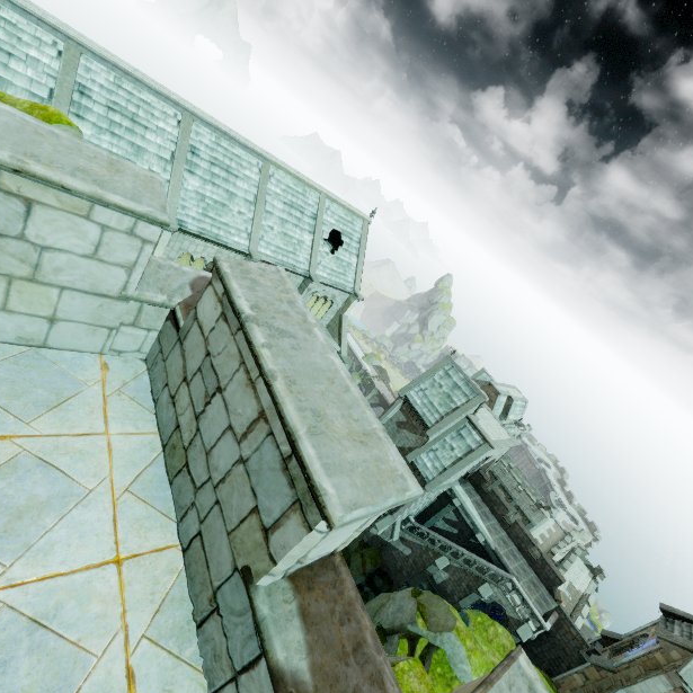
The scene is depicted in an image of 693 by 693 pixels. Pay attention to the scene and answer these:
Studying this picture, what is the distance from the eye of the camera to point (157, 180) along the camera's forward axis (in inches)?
129

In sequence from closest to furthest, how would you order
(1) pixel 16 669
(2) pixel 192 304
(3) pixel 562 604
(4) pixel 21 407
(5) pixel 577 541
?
1. (1) pixel 16 669
2. (4) pixel 21 407
3. (2) pixel 192 304
4. (3) pixel 562 604
5. (5) pixel 577 541

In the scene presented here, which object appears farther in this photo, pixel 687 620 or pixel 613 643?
pixel 613 643

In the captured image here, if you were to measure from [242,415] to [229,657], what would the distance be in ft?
4.73

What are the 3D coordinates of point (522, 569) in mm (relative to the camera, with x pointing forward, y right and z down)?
(31149, 15122, 19160)

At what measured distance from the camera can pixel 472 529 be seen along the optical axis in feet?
106

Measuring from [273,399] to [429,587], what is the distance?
1430 inches

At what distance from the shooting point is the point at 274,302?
117 inches

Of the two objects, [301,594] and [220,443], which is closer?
[301,594]

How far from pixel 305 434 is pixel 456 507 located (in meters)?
36.3

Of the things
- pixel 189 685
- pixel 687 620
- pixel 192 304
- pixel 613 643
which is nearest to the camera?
pixel 189 685

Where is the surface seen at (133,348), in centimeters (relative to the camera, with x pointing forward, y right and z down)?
(384, -226, 2)

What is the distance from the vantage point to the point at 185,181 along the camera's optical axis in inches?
915

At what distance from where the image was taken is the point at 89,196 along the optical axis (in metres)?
2.70

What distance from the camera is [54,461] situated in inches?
108

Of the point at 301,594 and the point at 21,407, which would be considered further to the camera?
the point at 21,407

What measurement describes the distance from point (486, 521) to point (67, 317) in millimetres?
37603

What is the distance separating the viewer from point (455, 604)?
2977cm

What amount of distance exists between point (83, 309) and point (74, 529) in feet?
6.09

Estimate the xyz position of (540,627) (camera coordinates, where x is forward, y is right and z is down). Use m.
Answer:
(25.87, 13.82, 19.98)

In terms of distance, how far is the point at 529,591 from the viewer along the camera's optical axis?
29518 mm

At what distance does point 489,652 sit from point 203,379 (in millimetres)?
29330

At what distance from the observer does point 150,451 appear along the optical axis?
3264 millimetres
